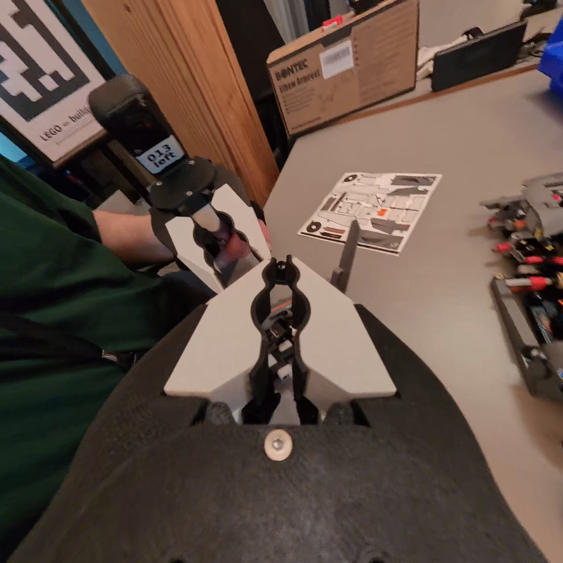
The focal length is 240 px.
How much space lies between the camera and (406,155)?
38.7 centimetres

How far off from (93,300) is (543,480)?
15.35 inches

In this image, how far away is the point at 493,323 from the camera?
203 mm

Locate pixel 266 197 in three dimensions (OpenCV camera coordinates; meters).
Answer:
(-0.045, -0.252, 0.710)

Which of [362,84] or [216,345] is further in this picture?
[362,84]

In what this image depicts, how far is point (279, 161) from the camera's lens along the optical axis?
0.931 m

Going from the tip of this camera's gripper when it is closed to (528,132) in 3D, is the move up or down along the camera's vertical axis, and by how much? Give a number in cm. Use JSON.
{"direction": "up", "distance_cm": 18.7}

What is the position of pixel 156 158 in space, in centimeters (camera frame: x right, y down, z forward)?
(-12.0, -11.7, 22.6)

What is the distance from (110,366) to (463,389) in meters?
0.320

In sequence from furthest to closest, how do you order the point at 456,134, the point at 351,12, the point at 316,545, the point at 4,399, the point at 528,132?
the point at 351,12
the point at 456,134
the point at 528,132
the point at 4,399
the point at 316,545

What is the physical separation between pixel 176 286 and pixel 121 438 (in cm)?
37.6

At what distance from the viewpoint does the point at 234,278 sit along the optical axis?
14.06 inches

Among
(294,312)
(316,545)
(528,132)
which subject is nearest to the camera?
(316,545)

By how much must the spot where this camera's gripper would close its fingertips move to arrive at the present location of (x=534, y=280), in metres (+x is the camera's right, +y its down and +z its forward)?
(0.200, 0.014, 0.035)

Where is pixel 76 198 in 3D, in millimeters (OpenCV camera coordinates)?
(-2090, -843, 2414)

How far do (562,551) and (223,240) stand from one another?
332 millimetres

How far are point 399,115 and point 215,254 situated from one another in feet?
1.570

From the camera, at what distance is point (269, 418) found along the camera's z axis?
218 mm

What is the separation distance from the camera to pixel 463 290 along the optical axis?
229mm

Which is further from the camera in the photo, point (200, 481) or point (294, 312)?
point (294, 312)

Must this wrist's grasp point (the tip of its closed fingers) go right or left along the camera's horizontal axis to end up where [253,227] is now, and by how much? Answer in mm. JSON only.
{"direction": "left", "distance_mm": 25}

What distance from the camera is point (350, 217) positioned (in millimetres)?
347

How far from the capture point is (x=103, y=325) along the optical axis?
0.821ft

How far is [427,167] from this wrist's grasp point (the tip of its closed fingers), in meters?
0.334

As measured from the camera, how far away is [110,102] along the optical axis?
169mm

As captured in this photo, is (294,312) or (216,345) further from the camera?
(294,312)

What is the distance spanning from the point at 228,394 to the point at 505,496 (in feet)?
0.656
